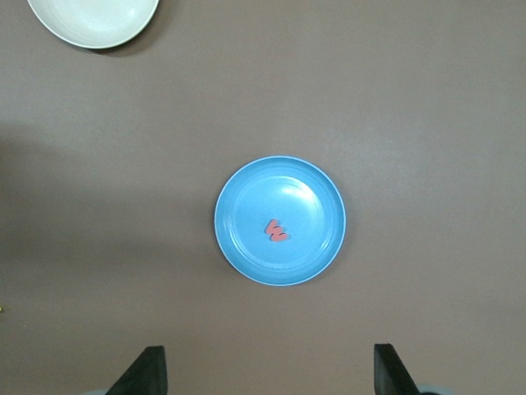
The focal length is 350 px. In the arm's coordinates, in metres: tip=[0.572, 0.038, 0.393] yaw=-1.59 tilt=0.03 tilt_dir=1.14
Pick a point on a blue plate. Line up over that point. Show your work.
Blue plate: pixel (280, 221)
Going straight down, the gripper lands at: (291, 233)
Error right in the image ≈ -0.016 m
Error up in the image ≈ 0.018 m
Image right, in the arm's axes = (cos(yaw), sin(yaw)) = (cos(-1.59), sin(-1.59)) = (-0.019, -1.000)
Image up, in the arm's axes = (-sin(yaw), cos(yaw)) = (1.000, -0.019)
Move = error right · image right + error up · image up = -0.016 · (-0.019, -1.000) + 0.018 · (1.000, -0.019) = (0.018, 0.016) m
Target = tip + move = (0.572, 0.038) + (0.018, 0.016) = (0.590, 0.054) m
Distance to move = √(0.018² + 0.016²) = 0.024 m
Already lined up (within 0.02 m)? 0.024 ≥ 0.02, so no
